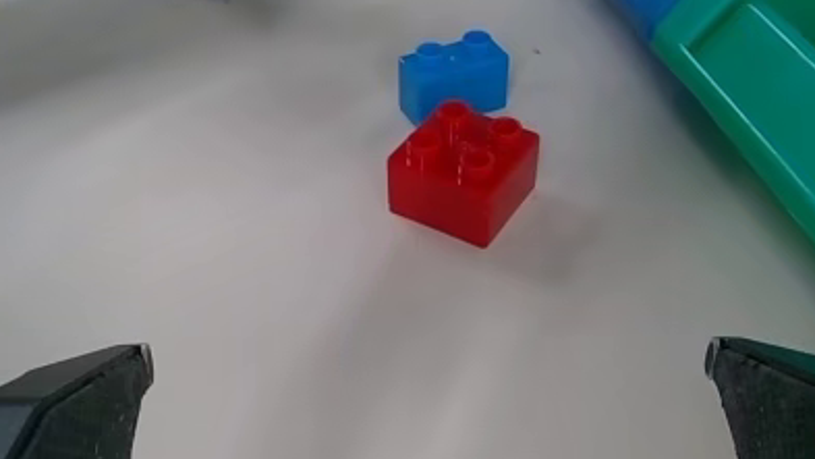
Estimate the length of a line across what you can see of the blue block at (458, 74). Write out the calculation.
Actual span ≈ 3.4 cm
Edge pixels: (400, 84), (508, 67)
Span in the image = sqrt((508 - 400)^2 + (84 - 67)^2) = 109 px
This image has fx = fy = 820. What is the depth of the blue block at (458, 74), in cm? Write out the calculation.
Depth = focal length * actual span / span in the image = 820 * 3.4 / 109 = 25.6 cm
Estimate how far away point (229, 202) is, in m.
0.245
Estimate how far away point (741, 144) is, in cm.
20.9
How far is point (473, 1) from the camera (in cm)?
31.2
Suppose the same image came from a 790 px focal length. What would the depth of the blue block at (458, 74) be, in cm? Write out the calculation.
Depth = focal length * actual span / span in the image = 790 * 3.4 / 109 = 24.6 cm
